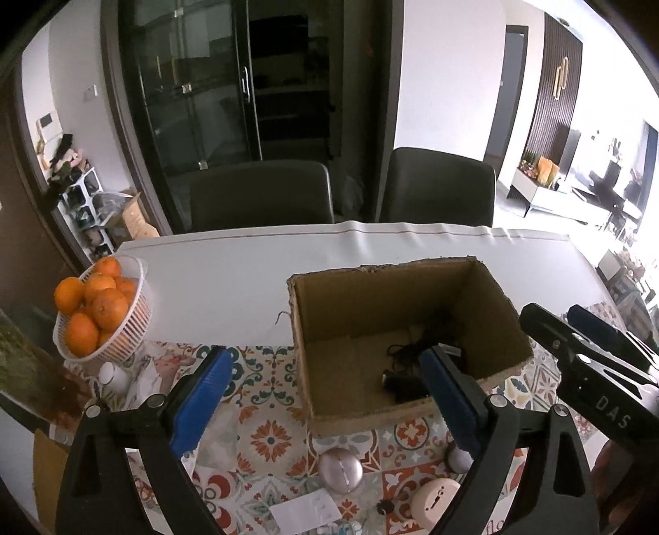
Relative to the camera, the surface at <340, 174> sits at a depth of 155.4cm.
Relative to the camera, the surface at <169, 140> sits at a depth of 113.1cm.
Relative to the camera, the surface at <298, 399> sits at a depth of 31.4cm.
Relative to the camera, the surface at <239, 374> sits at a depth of 33.6cm.
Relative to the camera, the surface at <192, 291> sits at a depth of 43.7cm.
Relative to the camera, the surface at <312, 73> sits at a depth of 210.4cm.
